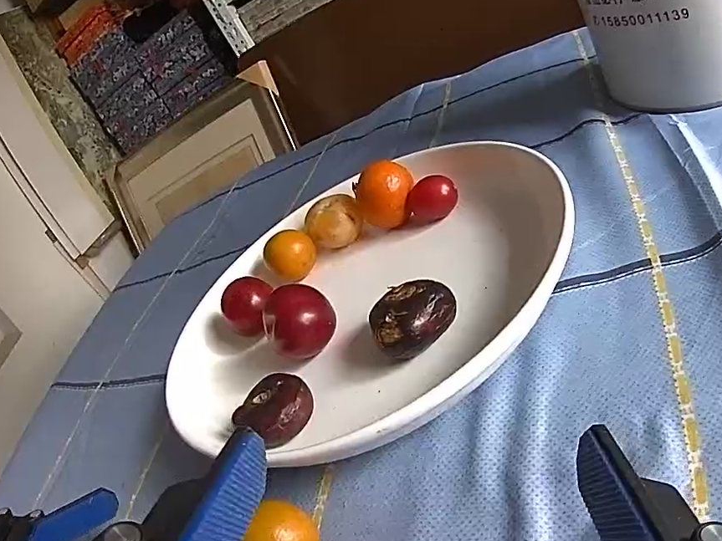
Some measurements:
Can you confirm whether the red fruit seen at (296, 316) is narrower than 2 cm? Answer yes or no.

No

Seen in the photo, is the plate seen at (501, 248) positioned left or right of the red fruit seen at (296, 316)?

Right

